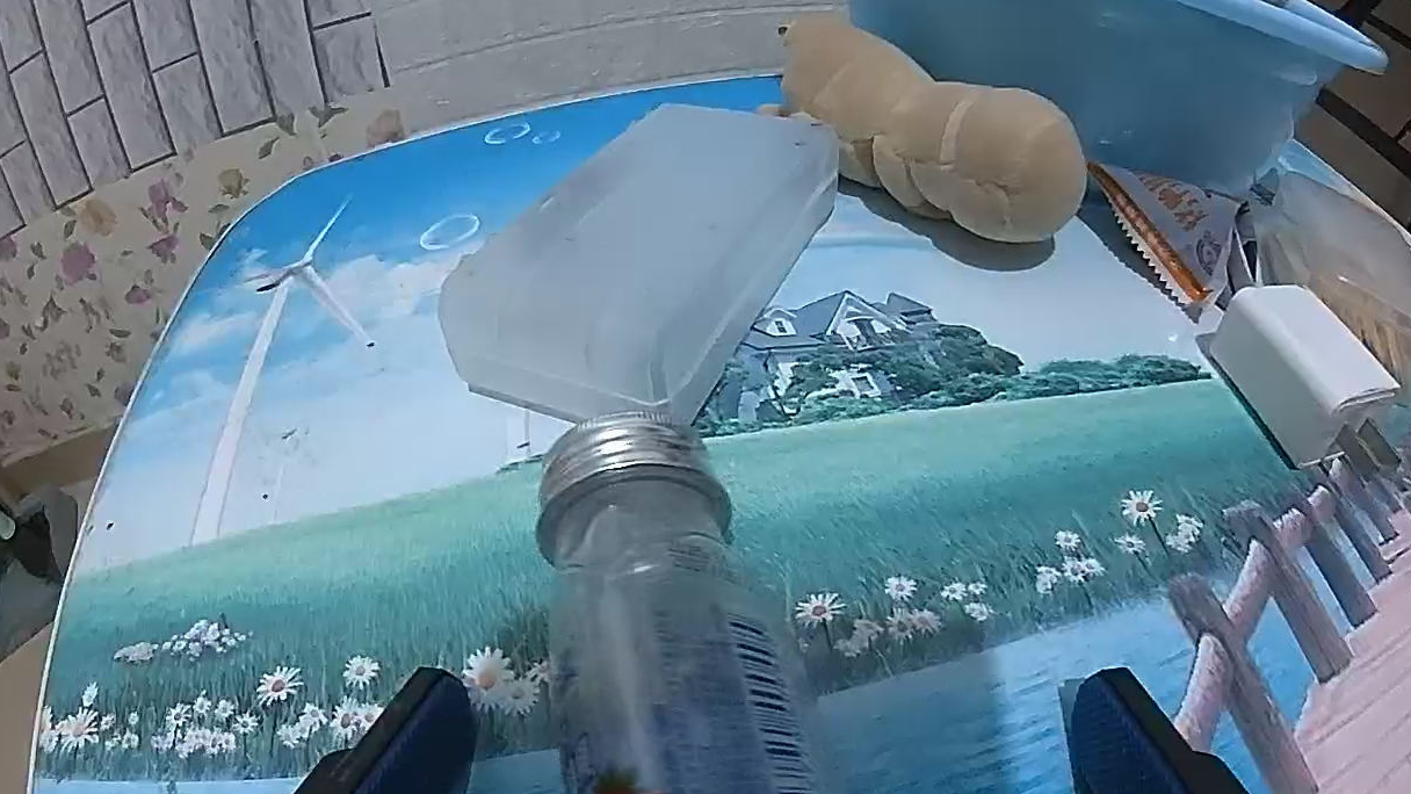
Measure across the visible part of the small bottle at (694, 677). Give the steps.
Real size ≈ 3.4 cm
Edges: (558, 714), (796, 651)
Size in the image = √((796 − 558)² + (714 − 651)²) = 246 px
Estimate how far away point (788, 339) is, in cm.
17.2
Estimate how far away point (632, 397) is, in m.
0.136
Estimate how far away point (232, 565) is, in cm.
12.8
